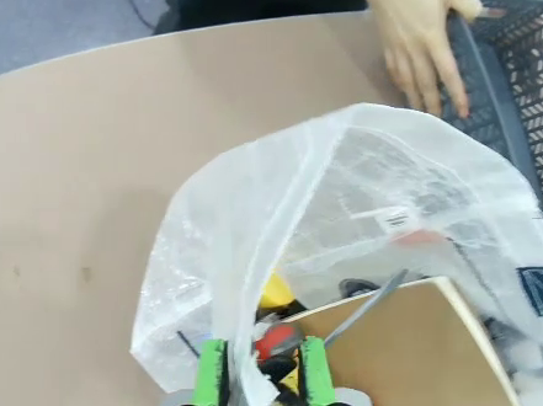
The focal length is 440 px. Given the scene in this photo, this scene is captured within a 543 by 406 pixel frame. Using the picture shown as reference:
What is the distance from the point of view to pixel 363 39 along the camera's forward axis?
19.36 inches

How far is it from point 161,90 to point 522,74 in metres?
0.464

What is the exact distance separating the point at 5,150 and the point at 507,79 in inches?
24.01

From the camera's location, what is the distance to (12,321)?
0.314m

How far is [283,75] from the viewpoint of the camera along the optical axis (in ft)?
1.455

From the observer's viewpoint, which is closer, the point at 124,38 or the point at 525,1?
the point at 525,1

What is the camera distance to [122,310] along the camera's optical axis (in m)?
0.349

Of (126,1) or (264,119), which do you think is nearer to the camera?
(264,119)

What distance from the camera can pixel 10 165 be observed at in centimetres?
33.6

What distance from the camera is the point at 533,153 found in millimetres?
540

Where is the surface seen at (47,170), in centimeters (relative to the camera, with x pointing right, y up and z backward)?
(-19.0, 3.2, -34.7)

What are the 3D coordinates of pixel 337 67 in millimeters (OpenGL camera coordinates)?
(72, 151, -471)

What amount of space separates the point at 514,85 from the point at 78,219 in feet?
1.850

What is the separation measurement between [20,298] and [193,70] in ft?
0.842

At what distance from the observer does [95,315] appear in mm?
340

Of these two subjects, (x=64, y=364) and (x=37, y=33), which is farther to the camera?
(x=37, y=33)

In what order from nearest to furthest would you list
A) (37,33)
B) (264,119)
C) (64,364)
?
(64,364)
(264,119)
(37,33)

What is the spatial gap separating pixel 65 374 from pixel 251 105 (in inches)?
11.67

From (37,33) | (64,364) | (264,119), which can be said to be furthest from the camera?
(37,33)

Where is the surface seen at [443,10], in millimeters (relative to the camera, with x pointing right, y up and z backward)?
(154, 179, -361)

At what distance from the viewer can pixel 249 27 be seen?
0.439 metres

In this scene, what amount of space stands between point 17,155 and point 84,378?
19.7cm

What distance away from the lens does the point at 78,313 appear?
33.5 cm
